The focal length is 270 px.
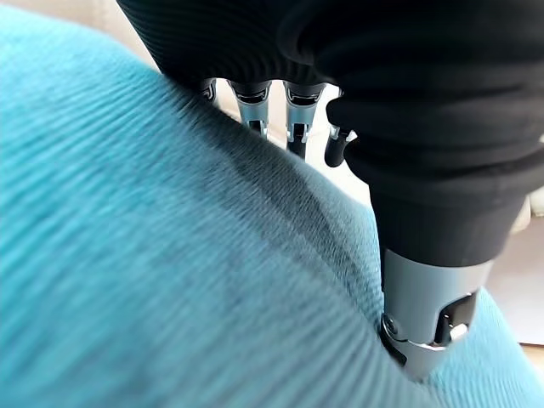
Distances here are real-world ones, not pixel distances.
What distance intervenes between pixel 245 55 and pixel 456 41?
2.42 inches

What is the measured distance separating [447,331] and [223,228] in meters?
0.067

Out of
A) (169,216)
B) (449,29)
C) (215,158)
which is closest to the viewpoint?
(449,29)

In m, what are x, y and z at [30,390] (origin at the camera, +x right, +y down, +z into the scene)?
(-0.030, 0.021, 0.031)

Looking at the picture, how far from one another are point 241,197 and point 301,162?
62 millimetres

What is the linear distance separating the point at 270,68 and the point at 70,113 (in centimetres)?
5.8

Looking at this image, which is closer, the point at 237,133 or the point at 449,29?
the point at 449,29

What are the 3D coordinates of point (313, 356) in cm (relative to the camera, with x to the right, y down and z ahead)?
(0.8, 3.3, 6.4)

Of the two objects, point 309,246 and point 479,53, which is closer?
point 479,53

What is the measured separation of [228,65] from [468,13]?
0.073m

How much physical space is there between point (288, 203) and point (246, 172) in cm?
2.0

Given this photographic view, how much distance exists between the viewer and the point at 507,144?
4.6cm

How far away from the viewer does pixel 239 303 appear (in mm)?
53

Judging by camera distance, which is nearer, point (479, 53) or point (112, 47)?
point (479, 53)

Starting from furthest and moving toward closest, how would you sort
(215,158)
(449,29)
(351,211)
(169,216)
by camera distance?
(351,211) > (215,158) > (169,216) > (449,29)

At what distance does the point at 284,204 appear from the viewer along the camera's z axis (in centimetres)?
9.8

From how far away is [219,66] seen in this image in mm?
92

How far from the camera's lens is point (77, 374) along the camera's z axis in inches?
1.36

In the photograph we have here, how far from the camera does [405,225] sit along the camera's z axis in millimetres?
60

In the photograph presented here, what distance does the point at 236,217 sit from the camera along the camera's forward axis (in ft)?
0.252

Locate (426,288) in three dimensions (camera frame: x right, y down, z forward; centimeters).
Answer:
(3.7, 1.7, 6.6)

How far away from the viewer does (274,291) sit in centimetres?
6.2

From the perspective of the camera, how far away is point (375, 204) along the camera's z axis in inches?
2.65
